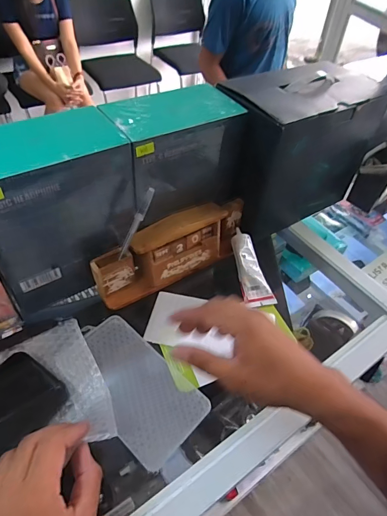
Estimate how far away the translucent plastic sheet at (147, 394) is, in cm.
40.3
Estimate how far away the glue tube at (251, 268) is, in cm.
51.5
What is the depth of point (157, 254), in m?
0.47
